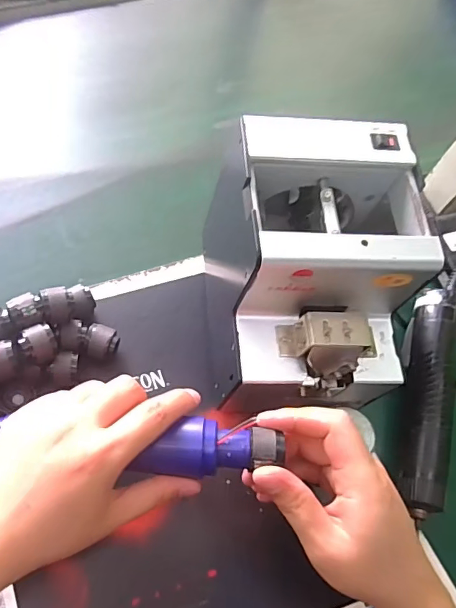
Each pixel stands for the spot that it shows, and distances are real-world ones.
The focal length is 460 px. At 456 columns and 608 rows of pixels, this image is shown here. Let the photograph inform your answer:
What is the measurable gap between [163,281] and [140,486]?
0.22 metres

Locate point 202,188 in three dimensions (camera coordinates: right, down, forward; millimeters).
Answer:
(-31, -114, 505)

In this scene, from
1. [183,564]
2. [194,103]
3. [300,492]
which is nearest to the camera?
[300,492]

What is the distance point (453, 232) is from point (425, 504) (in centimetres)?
27.2

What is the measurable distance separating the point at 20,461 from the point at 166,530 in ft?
0.48

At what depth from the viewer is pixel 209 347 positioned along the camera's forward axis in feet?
1.38

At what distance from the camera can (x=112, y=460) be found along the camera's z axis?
247 millimetres

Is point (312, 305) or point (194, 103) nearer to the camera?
point (312, 305)

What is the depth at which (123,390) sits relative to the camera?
27.9 centimetres

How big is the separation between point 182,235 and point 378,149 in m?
0.20

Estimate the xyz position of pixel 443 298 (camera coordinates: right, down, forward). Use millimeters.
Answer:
(187, 1, 462)

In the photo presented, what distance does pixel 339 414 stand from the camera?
0.966 feet

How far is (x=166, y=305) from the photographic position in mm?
439

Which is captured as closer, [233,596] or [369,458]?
[369,458]

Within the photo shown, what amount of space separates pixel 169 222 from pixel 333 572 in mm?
354

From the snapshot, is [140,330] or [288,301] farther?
[140,330]

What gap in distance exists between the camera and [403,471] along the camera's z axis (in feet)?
1.30

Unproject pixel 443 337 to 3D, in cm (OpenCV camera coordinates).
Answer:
(18.3, 3.5, 44.7)

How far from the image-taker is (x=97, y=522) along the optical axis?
0.809 feet

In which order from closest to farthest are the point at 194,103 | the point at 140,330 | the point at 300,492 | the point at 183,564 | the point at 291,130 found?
the point at 300,492 < the point at 183,564 < the point at 291,130 < the point at 140,330 < the point at 194,103

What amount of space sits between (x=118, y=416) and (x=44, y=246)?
252 millimetres

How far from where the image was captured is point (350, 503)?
0.28 metres

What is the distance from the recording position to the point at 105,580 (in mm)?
309
